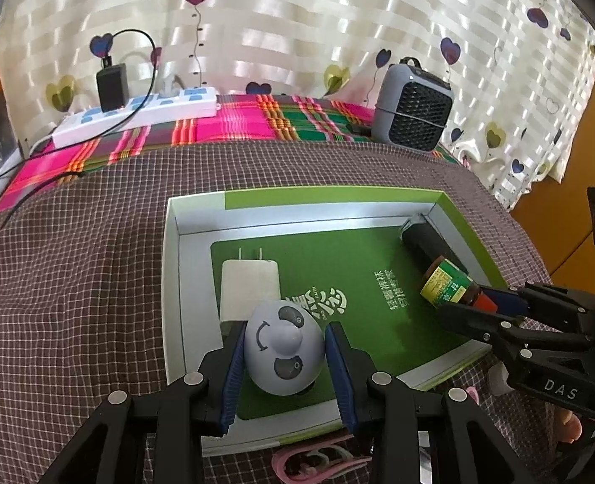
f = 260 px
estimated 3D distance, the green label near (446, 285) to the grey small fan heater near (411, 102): 257 millimeters.
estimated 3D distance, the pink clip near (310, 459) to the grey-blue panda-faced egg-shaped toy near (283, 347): 62 millimeters.
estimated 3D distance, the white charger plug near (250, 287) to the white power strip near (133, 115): 304 millimeters.
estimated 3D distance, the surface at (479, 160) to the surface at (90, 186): 851 millimeters.
